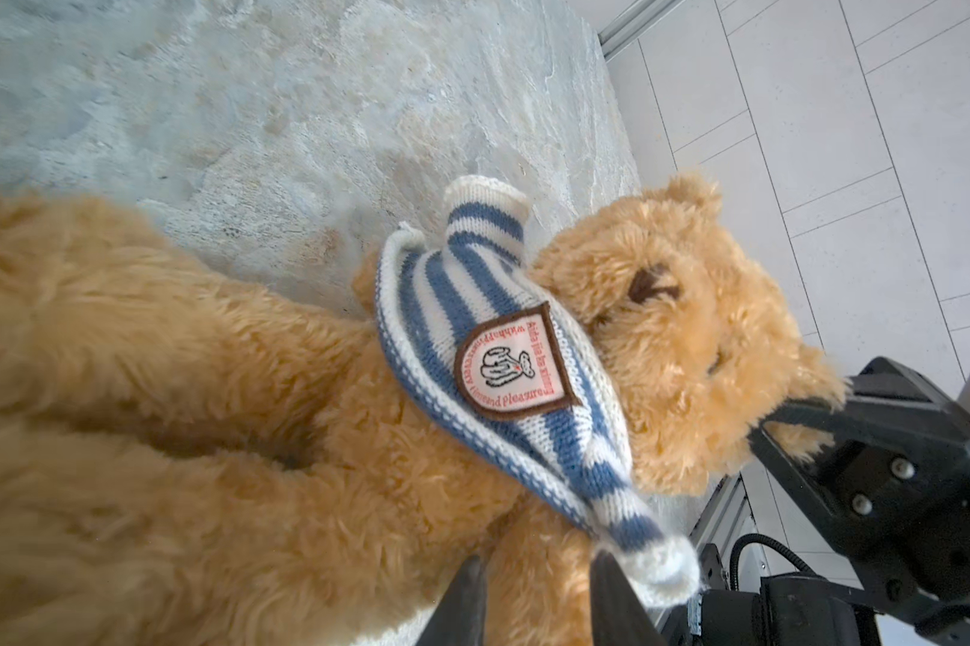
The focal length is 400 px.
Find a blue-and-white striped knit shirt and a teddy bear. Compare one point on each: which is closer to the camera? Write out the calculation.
Blue-and-white striped knit shirt: at (451, 288), depth ≈ 13.5 cm
Teddy bear: at (234, 506), depth ≈ 10.9 cm
Compare the depths: 10.9 < 13.5
Closer to the camera: teddy bear
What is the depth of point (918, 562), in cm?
15.4
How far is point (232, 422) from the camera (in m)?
0.132
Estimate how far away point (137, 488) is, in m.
0.096
